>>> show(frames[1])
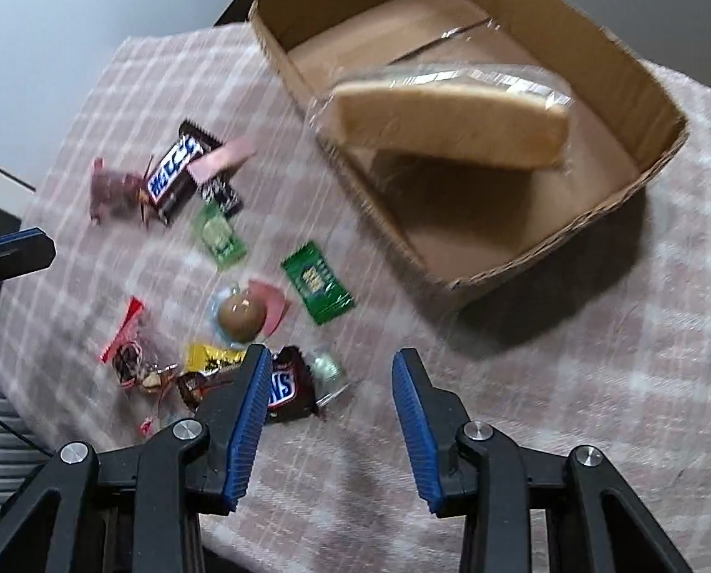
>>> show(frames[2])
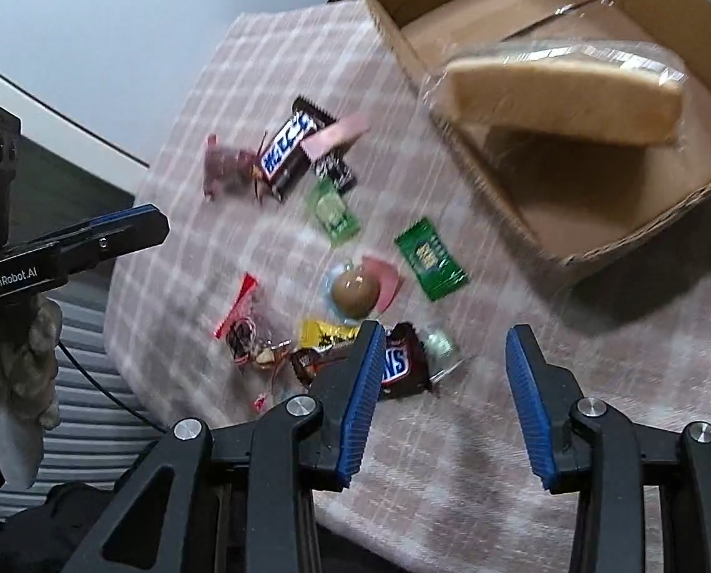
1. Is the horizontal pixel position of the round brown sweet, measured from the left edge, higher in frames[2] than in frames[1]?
Yes
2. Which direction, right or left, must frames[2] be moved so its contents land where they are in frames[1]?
Left
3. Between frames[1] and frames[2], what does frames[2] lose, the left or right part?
Right
